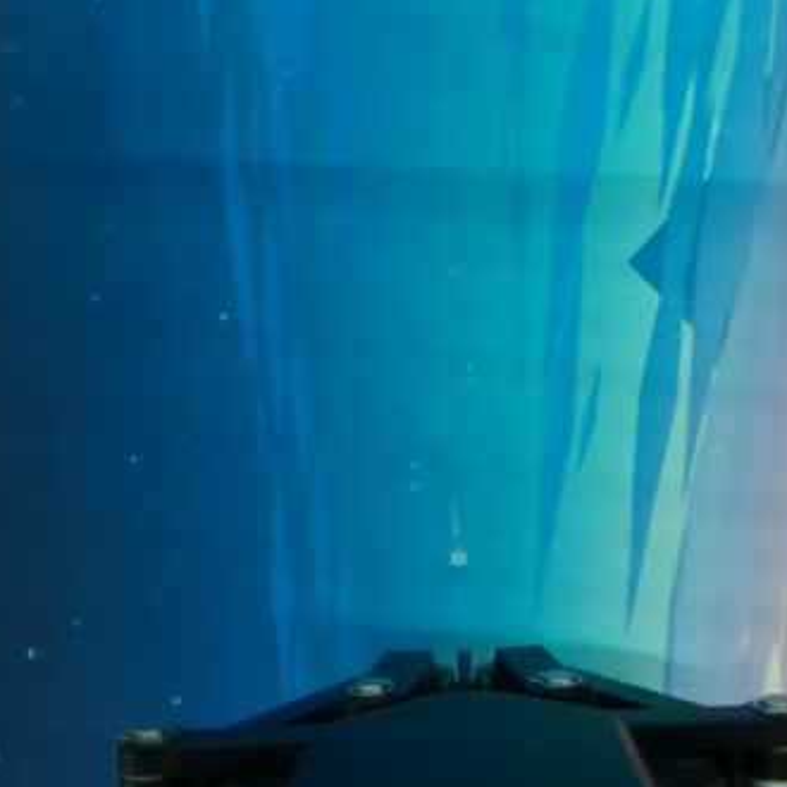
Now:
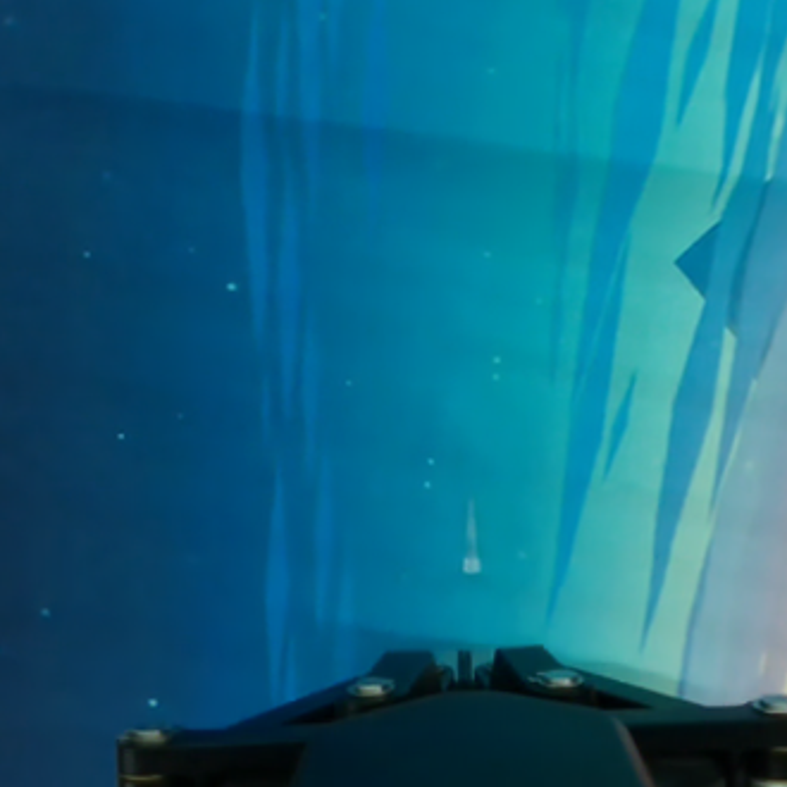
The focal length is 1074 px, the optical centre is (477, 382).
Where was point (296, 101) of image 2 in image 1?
[270, 145]
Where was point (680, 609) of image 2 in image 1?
[662, 592]
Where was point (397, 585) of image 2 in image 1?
[391, 583]
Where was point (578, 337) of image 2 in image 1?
[543, 339]
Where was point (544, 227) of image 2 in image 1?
[503, 240]
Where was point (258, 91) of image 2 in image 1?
[236, 140]
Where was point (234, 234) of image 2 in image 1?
[223, 269]
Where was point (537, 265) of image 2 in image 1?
[499, 276]
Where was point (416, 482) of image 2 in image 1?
[402, 485]
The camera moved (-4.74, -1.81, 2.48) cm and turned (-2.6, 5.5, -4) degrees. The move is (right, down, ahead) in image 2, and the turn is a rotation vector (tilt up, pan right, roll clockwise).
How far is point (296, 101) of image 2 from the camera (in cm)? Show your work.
Match in image 1: (270, 145)
Lens distortion: small
With the camera's turn undone = (270, 145) rotated by (2.6, -5.5, 4) degrees = (177, 69)
Parallax in x = 177 - 296 = -119 px
Pixels from centre = 177 - 477 = -300 px
Depth = (focal length * move right - pixels from centre * move ahead) / parallax = (1074 * (-4.74) - (-300) * 2.48) / (-119) = (-5090.76 - (-744)) / (-119) = -4346.76 / (-119) = 36.5 cm
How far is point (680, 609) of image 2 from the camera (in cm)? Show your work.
Match in image 1: (662, 592)
Lens distortion: small
With the camera's turn undone = (662, 592) rotated by (2.6, -5.5, 4) degrees = (543, 548)
Parallax in x = 543 - 680 = -137 px
Pixels from centre = 543 - 477 = 66 px
Depth = (focal length * move right - pixels from centre * move ahead) / parallax = (1074 * (-4.74) - 66 * 2.48) / (-137) = (-5090.76 - 163.68) / (-137) = -5254.44 / (-137) = 38.4 cm
